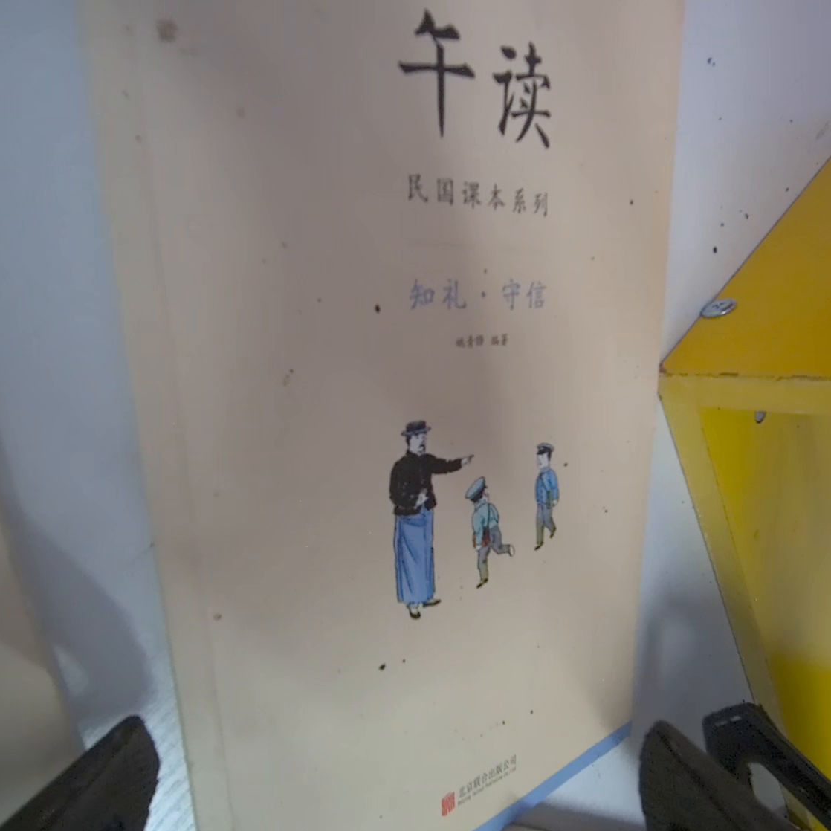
State the lateral offset of the cream book at pixel (385, 178) with respect to the gripper tips.
Left by 0.3 cm.
Along the viewing direction, how far away is the cream book at pixel (385, 178)?
11.2 cm.
For the gripper to line up with the cream book at pixel (385, 178), what vertical move in the gripper's frame is needed?
Up by 9.0 cm.
